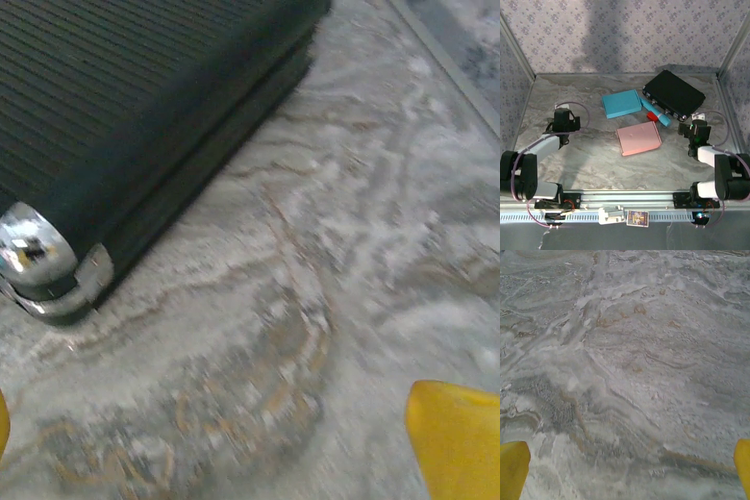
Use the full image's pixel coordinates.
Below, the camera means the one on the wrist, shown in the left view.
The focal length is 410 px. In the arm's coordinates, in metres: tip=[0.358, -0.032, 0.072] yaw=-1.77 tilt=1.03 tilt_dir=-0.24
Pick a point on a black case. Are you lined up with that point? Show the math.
Black case: at (36, 250)
Going straight down, the gripper lands at: (197, 443)
Offset right in the image ≈ -0.045 m
Offset up in the image ≈ 0.036 m
Image right, in the arm's axes = (cos(yaw), sin(yaw)) = (cos(-1.77), sin(-1.77)) = (-0.198, -0.980)
Image up, in the arm's axes = (-sin(yaw), cos(yaw)) = (0.980, -0.198)
Move = offset right × image right + offset up × image up = -0.045 × (-0.198, -0.980) + 0.036 × (0.980, -0.198) = (0.044, 0.037) m
Target = tip + move = (0.358, -0.032) + (0.044, 0.037) = (0.402, 0.005) m
Length of the move = √(0.044² + 0.037²) = 0.057 m
Lined up (within 0.02 m)? 0.057 ≥ 0.02, so no
